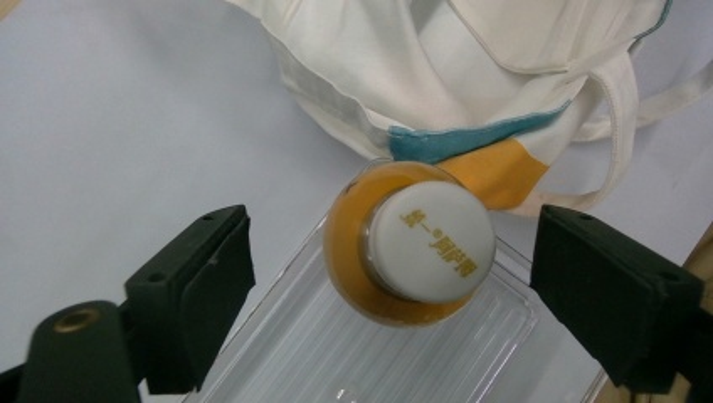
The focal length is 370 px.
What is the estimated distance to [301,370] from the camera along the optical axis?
243 millimetres

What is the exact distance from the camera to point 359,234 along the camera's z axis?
10.5 cm

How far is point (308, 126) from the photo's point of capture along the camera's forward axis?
10.38 inches

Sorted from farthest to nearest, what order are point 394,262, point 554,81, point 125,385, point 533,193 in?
1. point 533,193
2. point 554,81
3. point 394,262
4. point 125,385

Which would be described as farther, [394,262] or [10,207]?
[10,207]

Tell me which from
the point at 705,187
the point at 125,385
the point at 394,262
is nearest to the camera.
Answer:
the point at 125,385

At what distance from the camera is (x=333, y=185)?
0.260m

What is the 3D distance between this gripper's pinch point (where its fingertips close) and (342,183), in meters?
0.150

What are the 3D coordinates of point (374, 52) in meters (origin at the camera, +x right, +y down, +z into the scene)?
(0.010, -0.084, 0.205)

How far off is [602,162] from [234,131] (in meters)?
0.271

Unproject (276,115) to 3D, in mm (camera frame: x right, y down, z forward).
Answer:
(-58, -63, 264)

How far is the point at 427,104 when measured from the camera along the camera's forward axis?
19.9cm

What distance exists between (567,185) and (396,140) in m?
0.167

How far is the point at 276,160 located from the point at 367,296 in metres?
0.166

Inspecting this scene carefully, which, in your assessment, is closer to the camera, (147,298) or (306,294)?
(147,298)

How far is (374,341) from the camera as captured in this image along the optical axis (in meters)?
0.247

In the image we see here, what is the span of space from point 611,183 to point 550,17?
15.5 centimetres

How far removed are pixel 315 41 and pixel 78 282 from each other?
228mm

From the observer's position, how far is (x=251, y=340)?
244mm

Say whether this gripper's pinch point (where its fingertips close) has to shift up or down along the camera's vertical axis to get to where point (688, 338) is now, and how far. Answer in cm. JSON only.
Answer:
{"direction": "down", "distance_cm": 1.7}

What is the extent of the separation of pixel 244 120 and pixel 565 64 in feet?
0.696

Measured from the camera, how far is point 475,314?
25.2 centimetres

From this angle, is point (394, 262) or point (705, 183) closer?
point (394, 262)

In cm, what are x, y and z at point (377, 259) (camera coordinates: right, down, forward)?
(0.5, 1.4, 8.8)

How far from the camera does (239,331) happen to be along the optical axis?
0.803 feet

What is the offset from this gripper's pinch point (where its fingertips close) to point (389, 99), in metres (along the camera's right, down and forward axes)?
(0.009, -0.065, 0.092)

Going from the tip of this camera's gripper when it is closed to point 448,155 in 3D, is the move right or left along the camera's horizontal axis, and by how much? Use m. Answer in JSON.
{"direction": "right", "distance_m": 0.036}
